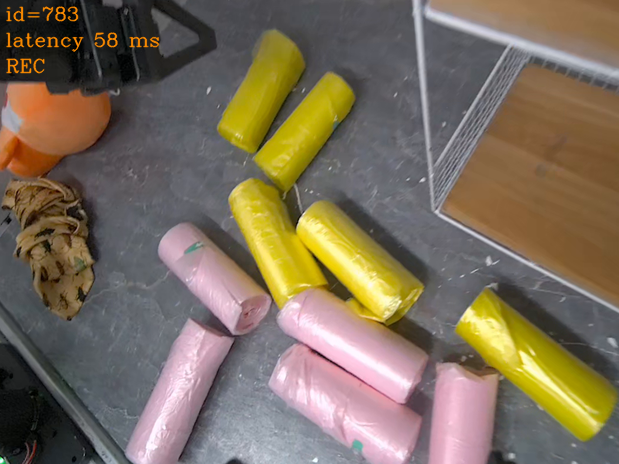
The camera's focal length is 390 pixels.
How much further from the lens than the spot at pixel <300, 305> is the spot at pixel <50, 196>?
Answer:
Around 191 mm, I think.
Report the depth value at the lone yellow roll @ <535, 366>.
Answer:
It's 288 mm away.
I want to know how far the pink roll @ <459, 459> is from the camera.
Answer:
About 292 mm.
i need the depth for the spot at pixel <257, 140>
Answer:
Somewhere near 501 mm.
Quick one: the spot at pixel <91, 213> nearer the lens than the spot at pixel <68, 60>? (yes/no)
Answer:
no
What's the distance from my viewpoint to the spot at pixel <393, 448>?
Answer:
I'd say 310 mm.
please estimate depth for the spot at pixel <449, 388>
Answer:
The depth is 314 mm.
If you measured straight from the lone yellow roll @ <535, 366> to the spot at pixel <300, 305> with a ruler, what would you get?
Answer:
My estimate is 211 mm.
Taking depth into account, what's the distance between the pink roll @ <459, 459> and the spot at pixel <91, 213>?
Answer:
Just about 533 mm.
